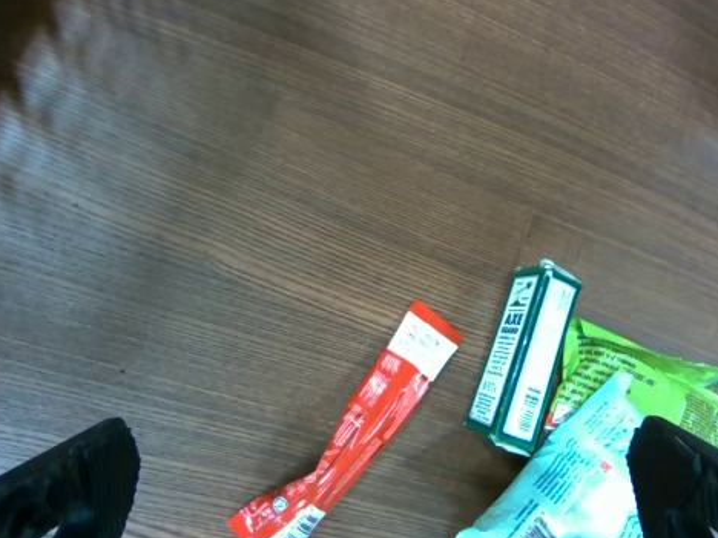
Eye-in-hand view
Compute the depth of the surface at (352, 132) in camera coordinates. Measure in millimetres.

approx. 279 millimetres

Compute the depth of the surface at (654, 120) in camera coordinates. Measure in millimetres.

approx. 326 millimetres

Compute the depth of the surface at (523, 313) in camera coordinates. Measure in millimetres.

approx. 260 millimetres

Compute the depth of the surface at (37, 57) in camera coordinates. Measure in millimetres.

approx. 249 millimetres

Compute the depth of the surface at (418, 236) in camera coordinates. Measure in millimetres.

approx. 281 millimetres

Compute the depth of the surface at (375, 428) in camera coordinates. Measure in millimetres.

approx. 249 millimetres

